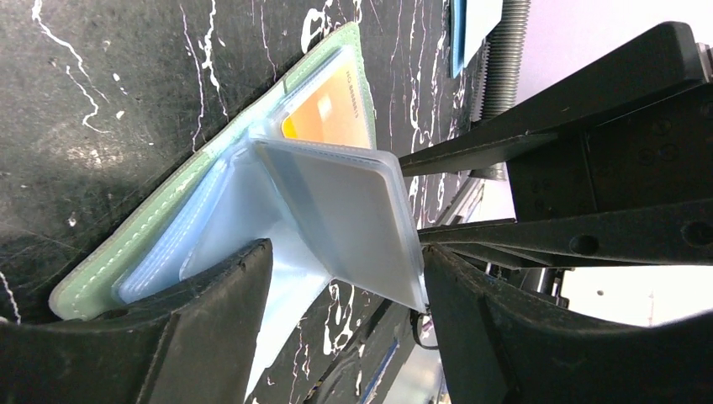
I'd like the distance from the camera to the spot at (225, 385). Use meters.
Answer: 0.10 meters
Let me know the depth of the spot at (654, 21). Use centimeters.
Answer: 52 centimeters
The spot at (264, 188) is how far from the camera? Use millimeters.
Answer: 143 millimeters
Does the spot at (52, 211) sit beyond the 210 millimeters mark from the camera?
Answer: no
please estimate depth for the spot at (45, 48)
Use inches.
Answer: 3 inches
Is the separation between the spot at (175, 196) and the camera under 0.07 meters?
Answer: no
